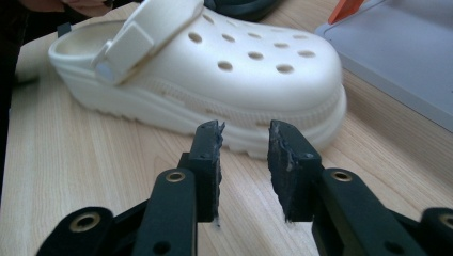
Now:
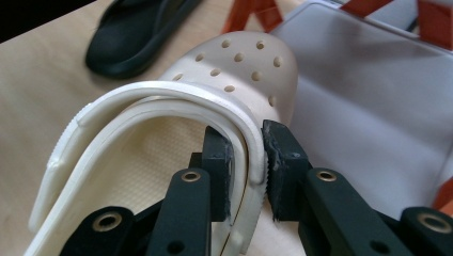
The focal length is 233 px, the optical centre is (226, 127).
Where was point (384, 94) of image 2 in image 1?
out of view
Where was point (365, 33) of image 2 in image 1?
out of view
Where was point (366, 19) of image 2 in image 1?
out of view
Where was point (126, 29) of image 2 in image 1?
out of view
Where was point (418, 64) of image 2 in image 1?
out of view
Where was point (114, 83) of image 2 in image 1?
hidden
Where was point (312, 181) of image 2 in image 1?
on the gripper
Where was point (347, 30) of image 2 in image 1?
out of view
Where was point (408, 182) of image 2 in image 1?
out of view
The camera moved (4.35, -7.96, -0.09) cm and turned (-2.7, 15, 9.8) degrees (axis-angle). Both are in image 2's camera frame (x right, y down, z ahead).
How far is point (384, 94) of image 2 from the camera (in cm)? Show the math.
Match in image 1: out of view, so can't triangulate
Depth by eye ≈ 24.5 cm
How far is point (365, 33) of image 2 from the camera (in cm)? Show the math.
Match in image 1: out of view, so can't triangulate
Depth by eye ≈ 30.2 cm
